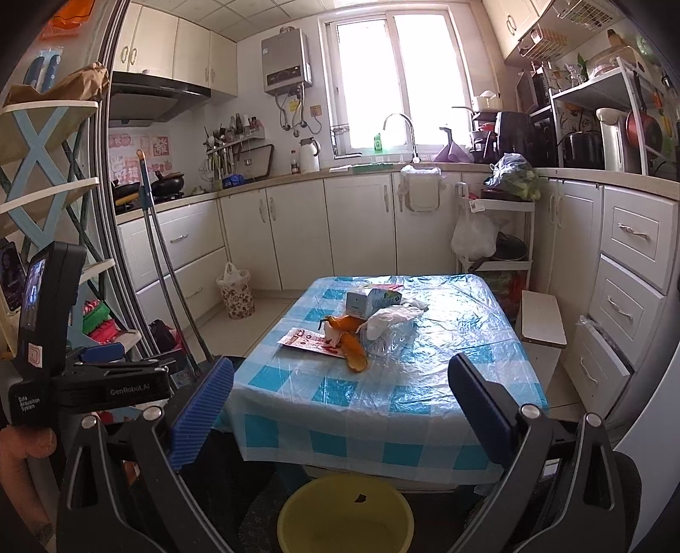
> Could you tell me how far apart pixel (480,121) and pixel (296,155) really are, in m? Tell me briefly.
Around 1.38 m.
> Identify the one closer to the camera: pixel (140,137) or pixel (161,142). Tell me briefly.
Should be pixel (140,137).
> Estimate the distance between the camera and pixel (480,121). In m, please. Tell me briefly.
1.31 m, roughly.
